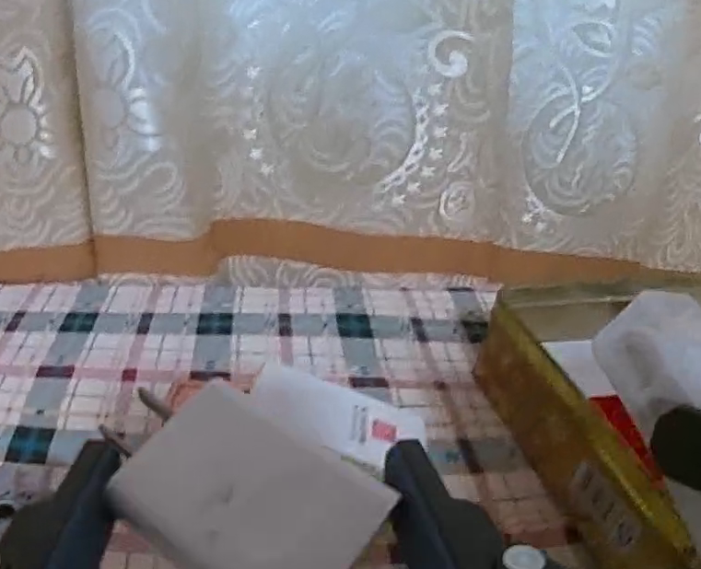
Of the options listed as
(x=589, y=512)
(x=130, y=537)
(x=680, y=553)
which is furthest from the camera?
(x=589, y=512)

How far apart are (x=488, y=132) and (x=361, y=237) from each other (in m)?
0.114

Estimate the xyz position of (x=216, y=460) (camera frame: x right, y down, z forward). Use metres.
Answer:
(-0.025, 0.034, 0.101)

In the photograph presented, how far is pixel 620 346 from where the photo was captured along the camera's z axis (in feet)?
0.476

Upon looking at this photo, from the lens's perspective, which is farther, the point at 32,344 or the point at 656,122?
the point at 656,122

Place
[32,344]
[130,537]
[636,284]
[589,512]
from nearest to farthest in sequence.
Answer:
[130,537]
[589,512]
[32,344]
[636,284]

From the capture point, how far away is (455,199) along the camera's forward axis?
0.380m

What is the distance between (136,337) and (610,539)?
26.9 cm

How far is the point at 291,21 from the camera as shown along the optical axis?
0.324 metres

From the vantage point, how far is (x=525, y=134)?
14.63 inches

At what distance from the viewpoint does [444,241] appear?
0.400 metres

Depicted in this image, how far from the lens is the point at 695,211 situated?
42.2cm

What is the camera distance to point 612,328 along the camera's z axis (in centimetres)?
14.9

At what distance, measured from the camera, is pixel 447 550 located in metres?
0.082

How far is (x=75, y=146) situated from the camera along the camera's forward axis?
0.311 meters

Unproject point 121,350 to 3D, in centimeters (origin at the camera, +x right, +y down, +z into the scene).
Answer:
(-12.7, 3.6, 29.3)

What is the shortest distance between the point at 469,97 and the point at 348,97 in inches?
3.00

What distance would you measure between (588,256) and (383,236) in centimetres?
17.2

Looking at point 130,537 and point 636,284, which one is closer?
point 130,537

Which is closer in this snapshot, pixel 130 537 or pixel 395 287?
pixel 130 537

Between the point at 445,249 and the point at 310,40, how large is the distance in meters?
0.172

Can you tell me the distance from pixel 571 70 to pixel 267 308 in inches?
10.27

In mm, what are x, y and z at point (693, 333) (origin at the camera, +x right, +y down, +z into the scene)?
(109, 14, 153)
